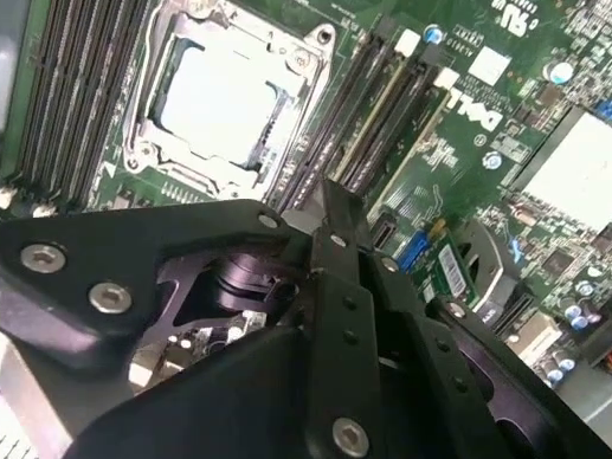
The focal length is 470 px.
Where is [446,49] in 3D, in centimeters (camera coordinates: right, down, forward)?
(5.8, -7.5, 19.5)

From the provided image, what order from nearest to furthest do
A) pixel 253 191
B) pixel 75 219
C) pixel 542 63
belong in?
pixel 75 219, pixel 542 63, pixel 253 191

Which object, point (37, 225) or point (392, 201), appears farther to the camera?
point (392, 201)

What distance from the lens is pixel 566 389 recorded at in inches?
10.38

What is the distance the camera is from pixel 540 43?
7.49 inches

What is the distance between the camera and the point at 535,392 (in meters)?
0.102

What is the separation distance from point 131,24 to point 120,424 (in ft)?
0.606

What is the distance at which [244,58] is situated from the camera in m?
0.197

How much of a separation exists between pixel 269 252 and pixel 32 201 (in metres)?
0.169

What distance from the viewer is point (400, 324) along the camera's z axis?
0.104 metres

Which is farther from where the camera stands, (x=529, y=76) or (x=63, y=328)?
(x=529, y=76)

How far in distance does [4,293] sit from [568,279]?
0.249 metres

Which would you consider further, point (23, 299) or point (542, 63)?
point (542, 63)

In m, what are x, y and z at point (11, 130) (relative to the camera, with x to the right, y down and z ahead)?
(-0.144, -0.048, 0.226)

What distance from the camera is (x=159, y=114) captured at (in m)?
0.211

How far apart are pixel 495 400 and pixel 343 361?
48mm

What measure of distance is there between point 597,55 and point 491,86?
0.137ft

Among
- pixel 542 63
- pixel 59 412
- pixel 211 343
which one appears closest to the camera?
pixel 59 412

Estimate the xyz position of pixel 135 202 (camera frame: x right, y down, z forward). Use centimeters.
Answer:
(-8.7, -1.4, 23.9)

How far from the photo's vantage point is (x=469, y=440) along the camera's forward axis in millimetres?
72

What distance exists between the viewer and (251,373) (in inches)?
2.99

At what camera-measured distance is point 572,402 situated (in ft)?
0.844

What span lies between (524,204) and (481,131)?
0.140 feet
